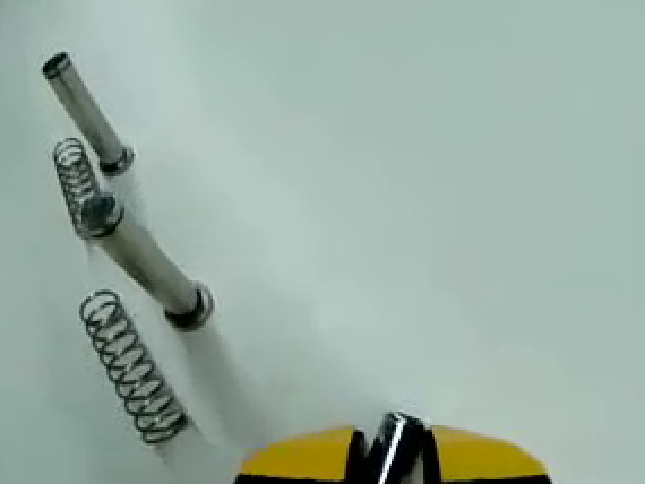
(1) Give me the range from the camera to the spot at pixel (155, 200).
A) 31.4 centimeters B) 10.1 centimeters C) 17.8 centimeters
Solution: C) 17.8 centimeters
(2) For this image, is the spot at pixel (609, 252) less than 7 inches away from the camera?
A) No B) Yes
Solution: B) Yes
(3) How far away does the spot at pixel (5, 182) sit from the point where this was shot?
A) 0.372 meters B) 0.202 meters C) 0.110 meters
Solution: B) 0.202 meters
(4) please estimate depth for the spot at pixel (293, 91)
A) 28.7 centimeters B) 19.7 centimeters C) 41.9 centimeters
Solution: B) 19.7 centimeters
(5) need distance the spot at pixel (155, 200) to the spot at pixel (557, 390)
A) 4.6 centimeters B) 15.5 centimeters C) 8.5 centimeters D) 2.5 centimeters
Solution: B) 15.5 centimeters
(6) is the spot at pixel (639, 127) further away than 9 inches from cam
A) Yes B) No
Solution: B) No
